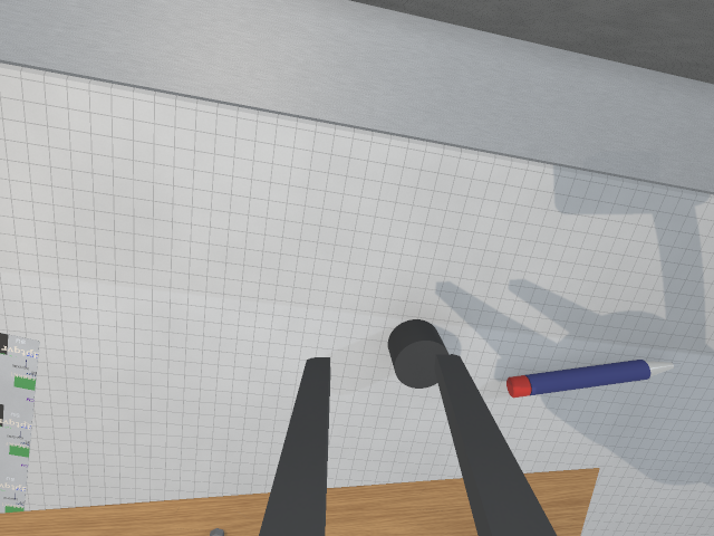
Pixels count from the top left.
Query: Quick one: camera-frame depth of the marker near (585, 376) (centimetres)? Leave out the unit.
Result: 28.9
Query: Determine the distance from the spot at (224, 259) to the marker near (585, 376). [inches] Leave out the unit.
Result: 9.6
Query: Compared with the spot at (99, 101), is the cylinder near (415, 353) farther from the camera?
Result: Yes.
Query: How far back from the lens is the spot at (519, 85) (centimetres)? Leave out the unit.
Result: 90.6
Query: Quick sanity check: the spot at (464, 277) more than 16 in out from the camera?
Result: No.
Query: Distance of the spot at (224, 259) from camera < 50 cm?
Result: Yes.
